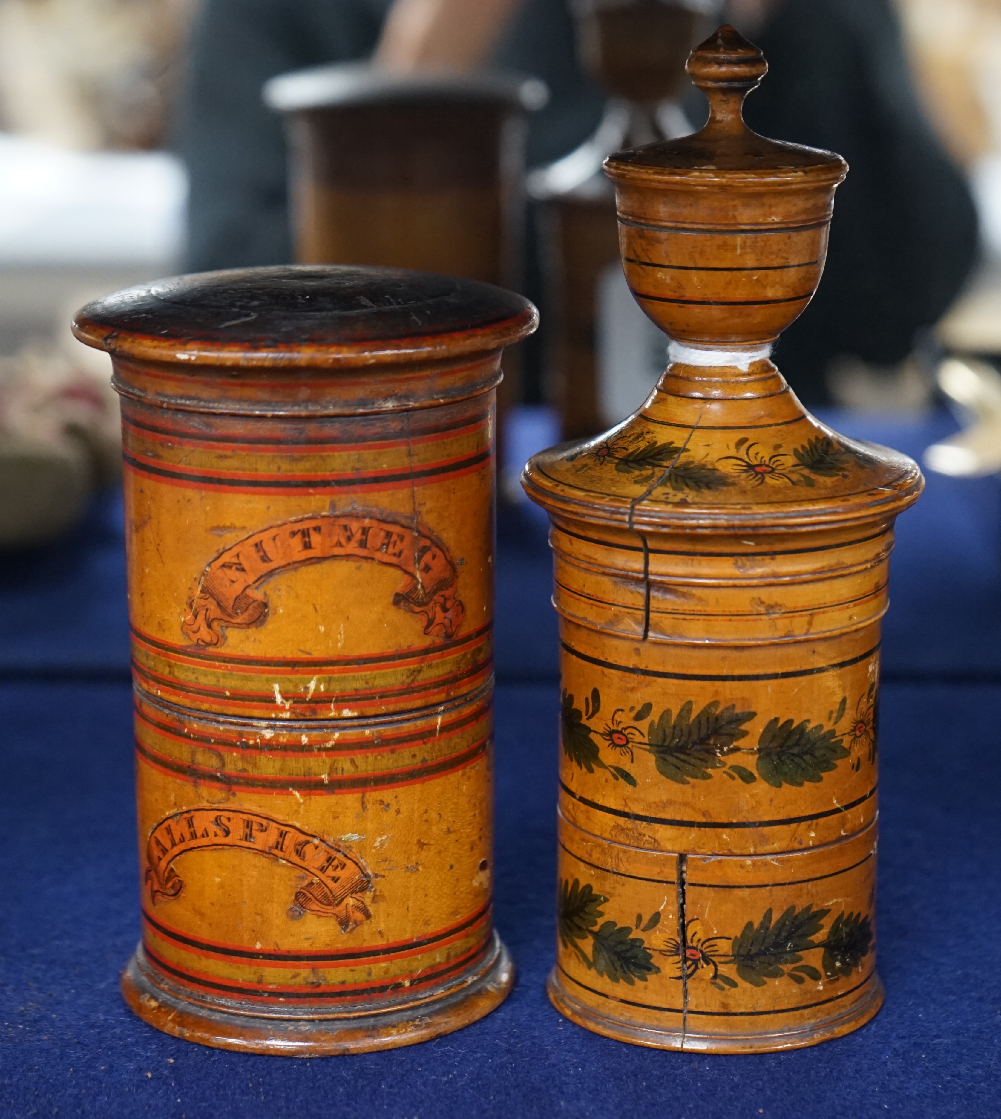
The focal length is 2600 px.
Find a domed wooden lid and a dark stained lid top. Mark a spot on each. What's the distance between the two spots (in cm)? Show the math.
Domed wooden lid: at (725, 331), depth ≈ 54.0 cm
Dark stained lid top: at (304, 319), depth ≈ 52.9 cm
Difference across the image ≈ 8.7 cm
Depth difference = 54.0 - 52.9 = 1.1 cm
Straight-line distance = sqrt(difference across the image^2 + depth difference^2) = sqrt(8.7^2 + 1.1^2) = 8.8 cm
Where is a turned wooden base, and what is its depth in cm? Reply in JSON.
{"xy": [313, 1027], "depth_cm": 55.7}
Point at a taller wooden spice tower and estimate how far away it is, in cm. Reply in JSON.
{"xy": [720, 622], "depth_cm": 53.4}
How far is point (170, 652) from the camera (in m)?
0.552
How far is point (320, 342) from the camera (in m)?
0.519
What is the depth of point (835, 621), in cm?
54.1
